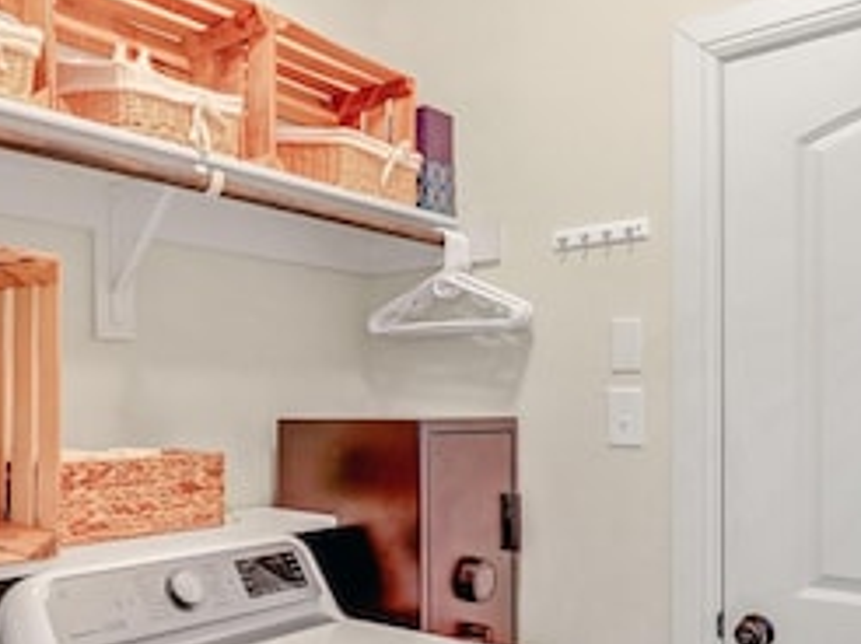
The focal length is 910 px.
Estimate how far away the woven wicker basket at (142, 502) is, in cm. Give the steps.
Opposite edges: (58, 500), (227, 490)
Real size: about 30.0 cm
Size in the image = sqrt((227 - 58)^2 + (500 - 490)^2) = 169 px
Distance from the camera = focal length * real size / size in the image = 910 * 30.0 / 169 = 161.5 cm
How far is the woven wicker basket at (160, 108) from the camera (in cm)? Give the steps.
Opposite edges: (55, 72), (242, 122)
Real size: about 32.5 cm
Size in the image = sqrt((242 - 55)^2 + (122 - 72)^2) = 194 px
Distance from the camera = focal length * real size / size in the image = 910 * 32.5 / 194 = 152.4 cm
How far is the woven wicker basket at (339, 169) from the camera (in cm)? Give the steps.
Opposite edges: (275, 140), (418, 178)
Real size: about 30.8 cm
Size in the image = sqrt((418 - 275)^2 + (178 - 140)^2) = 148 px
Distance from the camera = focal length * real size / size in the image = 910 * 30.8 / 148 = 189.4 cm
